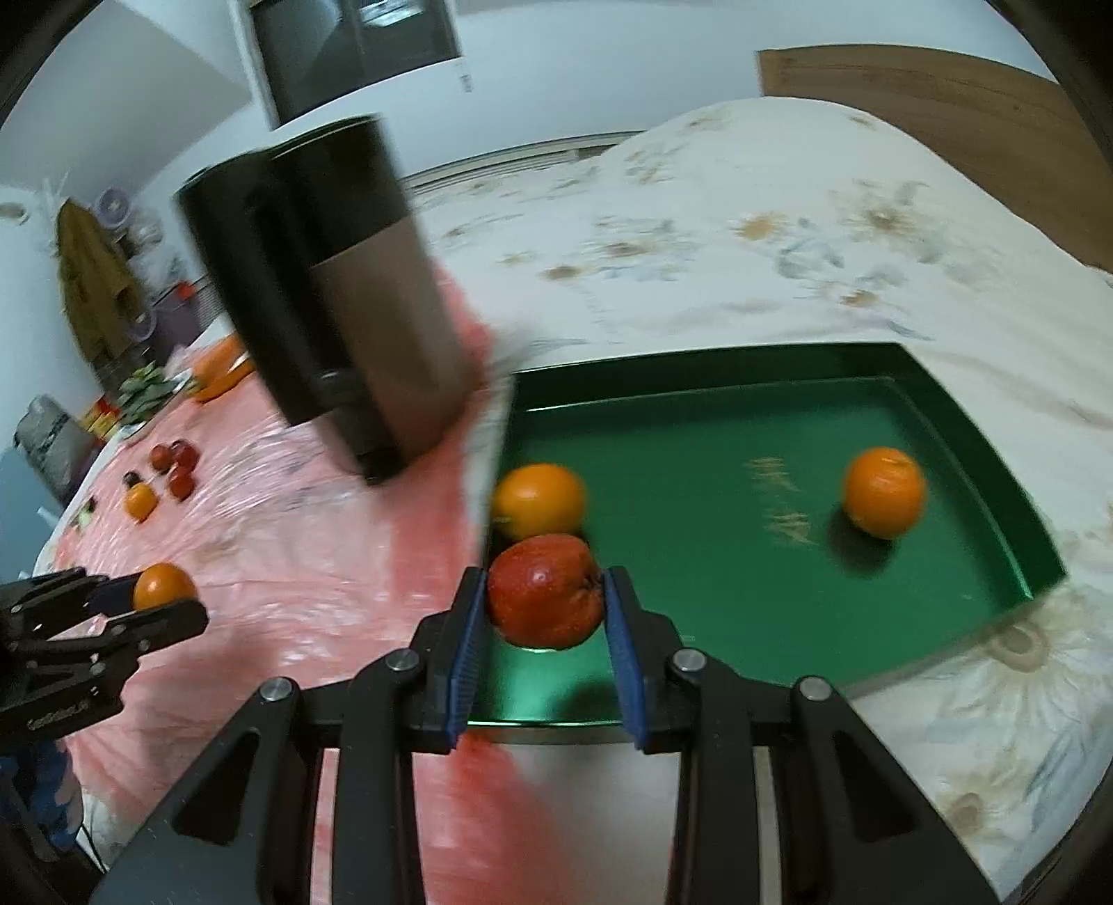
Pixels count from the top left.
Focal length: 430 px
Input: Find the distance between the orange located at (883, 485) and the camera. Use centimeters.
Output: The z-distance from the camera to the orange located at (883, 485) is 15.2 cm.
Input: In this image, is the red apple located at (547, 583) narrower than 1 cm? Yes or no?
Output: no
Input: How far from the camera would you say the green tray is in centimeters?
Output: The depth at the green tray is 23.0 cm.
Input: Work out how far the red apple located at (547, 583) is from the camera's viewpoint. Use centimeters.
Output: The red apple located at (547, 583) appears at a camera distance of 10.3 cm.
